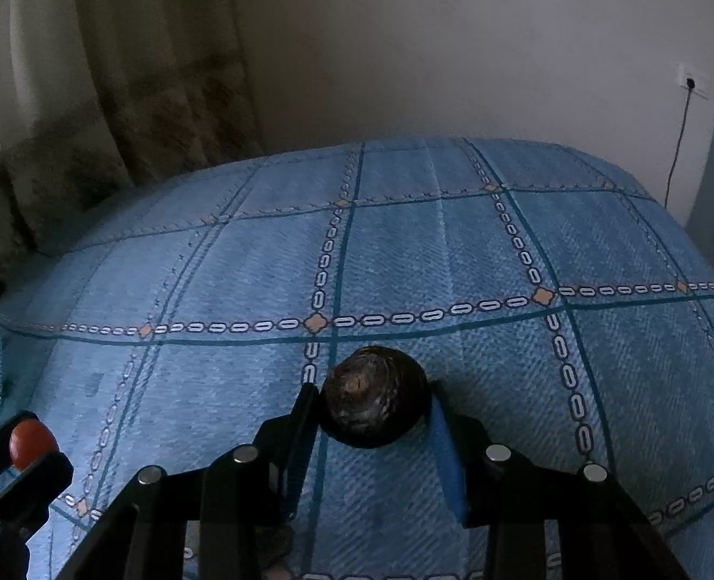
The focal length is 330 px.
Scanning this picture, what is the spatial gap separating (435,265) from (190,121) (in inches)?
28.13

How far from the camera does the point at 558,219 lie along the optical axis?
0.21m

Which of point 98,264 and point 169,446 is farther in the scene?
point 98,264

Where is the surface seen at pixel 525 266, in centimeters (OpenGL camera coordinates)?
(10.1, 1.5, -18.1)

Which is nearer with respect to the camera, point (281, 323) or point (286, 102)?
point (281, 323)

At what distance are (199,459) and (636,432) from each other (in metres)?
0.21

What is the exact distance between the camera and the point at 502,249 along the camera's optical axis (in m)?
0.20

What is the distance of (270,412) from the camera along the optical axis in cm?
14.6

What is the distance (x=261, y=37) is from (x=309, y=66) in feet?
0.64

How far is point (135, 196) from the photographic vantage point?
390 millimetres

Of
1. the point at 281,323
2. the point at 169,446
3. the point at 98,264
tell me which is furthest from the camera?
the point at 98,264

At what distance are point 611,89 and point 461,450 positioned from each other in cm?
121.3

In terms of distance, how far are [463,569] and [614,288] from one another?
17.5 cm

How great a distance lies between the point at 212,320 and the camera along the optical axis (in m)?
0.19

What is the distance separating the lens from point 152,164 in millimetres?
585

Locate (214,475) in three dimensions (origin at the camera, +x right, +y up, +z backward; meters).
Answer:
(-0.036, -0.045, -0.067)

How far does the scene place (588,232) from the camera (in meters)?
0.20

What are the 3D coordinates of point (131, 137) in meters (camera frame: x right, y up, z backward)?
(-0.459, 0.314, -0.504)

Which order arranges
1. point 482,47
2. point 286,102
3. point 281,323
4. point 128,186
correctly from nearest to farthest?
1. point 281,323
2. point 128,186
3. point 482,47
4. point 286,102

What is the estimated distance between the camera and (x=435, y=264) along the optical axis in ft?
0.65

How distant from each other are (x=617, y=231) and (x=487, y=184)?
0.12m

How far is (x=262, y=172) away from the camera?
0.36 meters

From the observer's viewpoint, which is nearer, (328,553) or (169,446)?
(328,553)
